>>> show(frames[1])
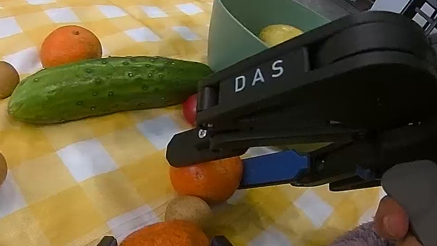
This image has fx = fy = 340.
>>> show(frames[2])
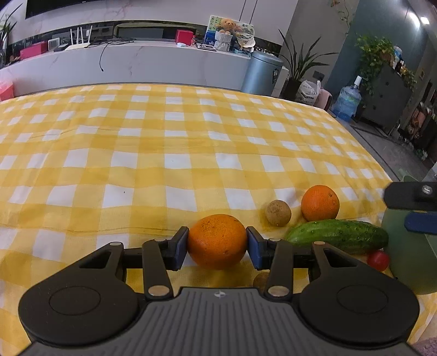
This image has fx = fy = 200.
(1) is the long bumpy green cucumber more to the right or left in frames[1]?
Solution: left
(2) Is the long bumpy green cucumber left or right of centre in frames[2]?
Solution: right
